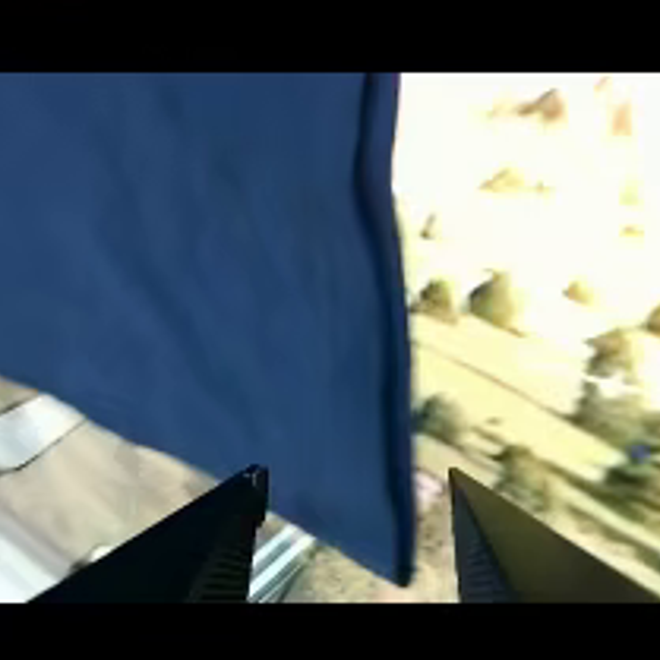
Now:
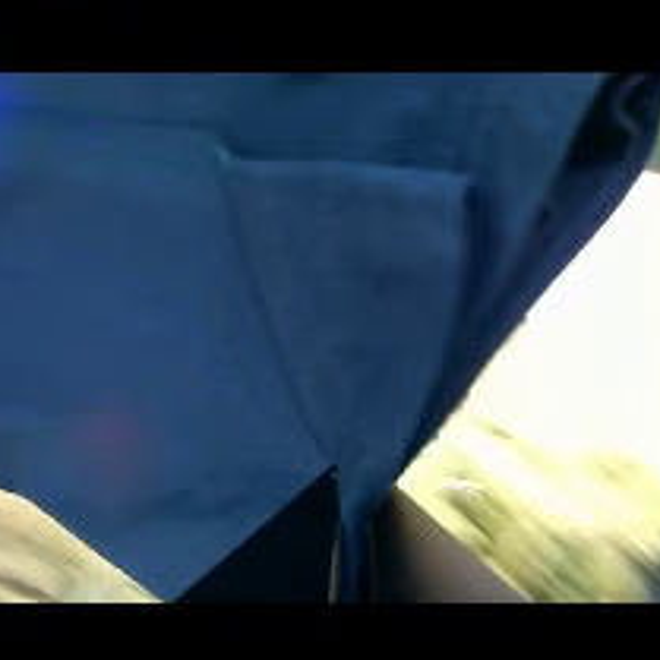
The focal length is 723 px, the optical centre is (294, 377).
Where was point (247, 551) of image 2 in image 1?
on the gripper
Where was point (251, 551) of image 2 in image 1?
on the gripper
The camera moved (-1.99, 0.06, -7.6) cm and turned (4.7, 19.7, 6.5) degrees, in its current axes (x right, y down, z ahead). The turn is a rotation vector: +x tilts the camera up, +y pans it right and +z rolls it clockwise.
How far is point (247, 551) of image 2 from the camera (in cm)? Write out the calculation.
Same point in image 1: it moves with the camera, so can't triangulate
Estimated depth: about 12.0 cm
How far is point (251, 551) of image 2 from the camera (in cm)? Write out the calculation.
Same point in image 1: it moves with the camera, so can't triangulate
Estimated depth: about 12.0 cm
